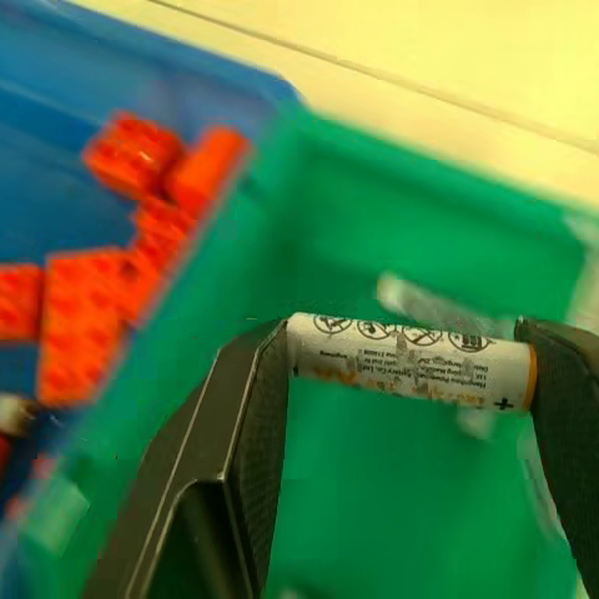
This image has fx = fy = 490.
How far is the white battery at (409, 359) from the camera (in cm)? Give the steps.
Real size ≈ 1.3 cm
Edges: (404, 396), (414, 328)
Size in the image = √((414 - 404)² + (396 - 328)²) = 69 px
Distance = focal length × real size / size in the image = 490 × 1.3 / 69 = 9.2 cm
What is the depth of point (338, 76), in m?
0.267
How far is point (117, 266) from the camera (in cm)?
19.2
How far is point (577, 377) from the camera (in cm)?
7.3
